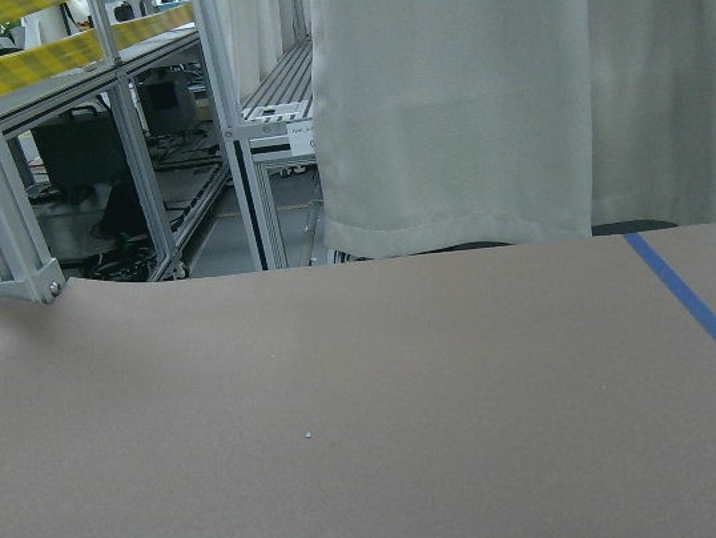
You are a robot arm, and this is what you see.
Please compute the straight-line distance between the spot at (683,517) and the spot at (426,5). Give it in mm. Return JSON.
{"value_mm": 798}
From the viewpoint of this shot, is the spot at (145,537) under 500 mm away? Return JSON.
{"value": true}
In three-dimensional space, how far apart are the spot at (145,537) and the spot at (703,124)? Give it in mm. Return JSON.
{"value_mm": 907}
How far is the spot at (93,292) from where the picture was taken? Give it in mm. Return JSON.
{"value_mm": 411}
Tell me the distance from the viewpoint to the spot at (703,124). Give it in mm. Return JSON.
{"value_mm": 870}
